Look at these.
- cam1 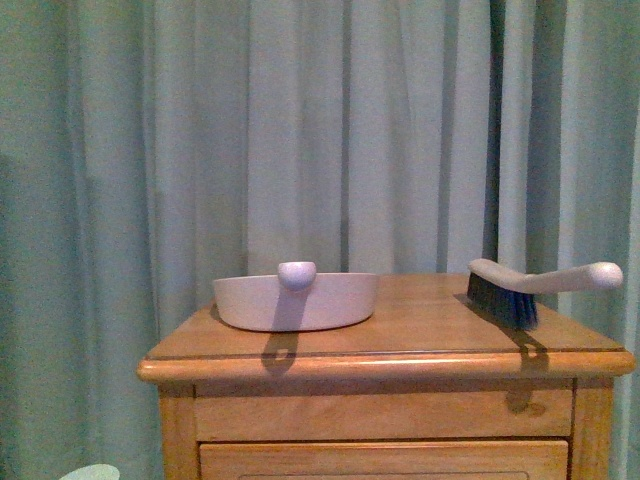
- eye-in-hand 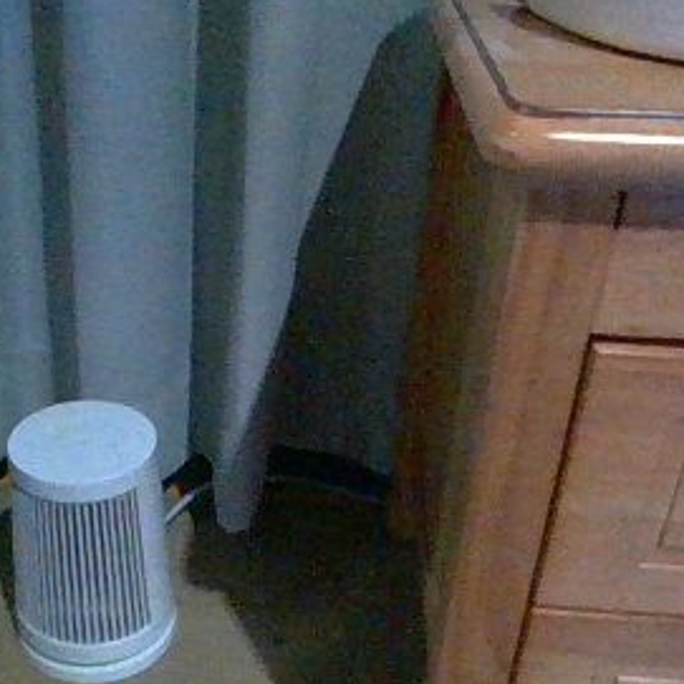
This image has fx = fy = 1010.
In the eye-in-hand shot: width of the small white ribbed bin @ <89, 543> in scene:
11 cm
